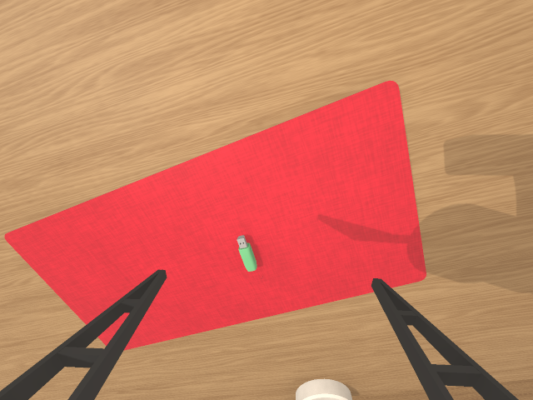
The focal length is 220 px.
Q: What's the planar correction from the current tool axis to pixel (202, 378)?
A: 109 millimetres left / 334 millimetres down
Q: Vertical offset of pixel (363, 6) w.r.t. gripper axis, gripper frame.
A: 148 millimetres up
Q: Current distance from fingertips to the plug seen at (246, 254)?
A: 138 millimetres
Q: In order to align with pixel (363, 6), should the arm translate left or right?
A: right
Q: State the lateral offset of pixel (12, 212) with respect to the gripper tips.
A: 300 millimetres left
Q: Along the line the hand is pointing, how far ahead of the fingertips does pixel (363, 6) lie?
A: 130 millimetres
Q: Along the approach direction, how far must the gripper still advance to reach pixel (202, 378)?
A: 128 millimetres
